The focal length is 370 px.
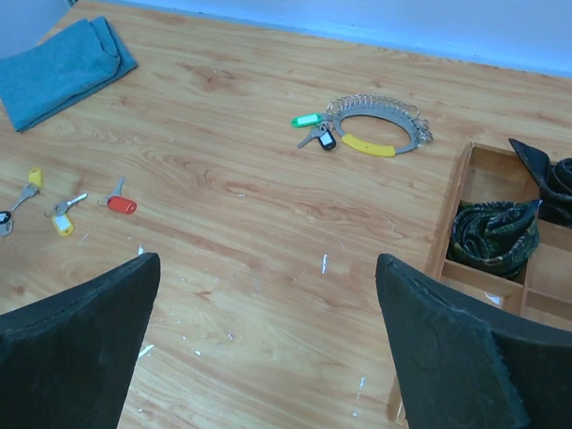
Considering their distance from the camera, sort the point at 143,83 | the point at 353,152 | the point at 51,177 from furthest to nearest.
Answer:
the point at 143,83, the point at 51,177, the point at 353,152

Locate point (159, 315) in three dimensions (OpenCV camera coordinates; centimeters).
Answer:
(-16.0, 12.7, 45.6)

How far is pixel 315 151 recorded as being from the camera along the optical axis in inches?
21.55

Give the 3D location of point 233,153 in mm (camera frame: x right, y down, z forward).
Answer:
(-81, -95, 562)

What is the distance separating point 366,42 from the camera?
645mm

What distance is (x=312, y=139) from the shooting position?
557 mm

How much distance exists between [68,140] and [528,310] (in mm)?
714

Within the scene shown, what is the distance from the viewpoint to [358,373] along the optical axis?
40.3 cm

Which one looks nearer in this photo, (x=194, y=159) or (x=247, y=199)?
(x=247, y=199)

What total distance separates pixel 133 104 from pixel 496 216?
23.12 inches

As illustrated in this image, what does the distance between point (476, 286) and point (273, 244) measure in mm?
248

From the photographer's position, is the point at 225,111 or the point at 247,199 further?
the point at 225,111

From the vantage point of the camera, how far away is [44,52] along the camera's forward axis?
0.703 m

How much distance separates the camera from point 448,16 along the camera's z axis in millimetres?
579

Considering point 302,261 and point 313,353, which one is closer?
point 313,353

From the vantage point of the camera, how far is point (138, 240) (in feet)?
1.671

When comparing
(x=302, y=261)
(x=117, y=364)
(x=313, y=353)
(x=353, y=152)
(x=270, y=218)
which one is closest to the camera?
(x=117, y=364)

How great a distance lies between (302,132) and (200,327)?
12.59 inches

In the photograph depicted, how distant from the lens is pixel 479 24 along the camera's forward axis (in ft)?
1.872

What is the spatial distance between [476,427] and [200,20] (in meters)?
0.812

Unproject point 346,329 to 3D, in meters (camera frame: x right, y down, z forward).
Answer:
(0.071, 0.134, 0.425)

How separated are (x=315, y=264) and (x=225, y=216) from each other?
5.68 inches

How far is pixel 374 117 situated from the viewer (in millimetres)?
565
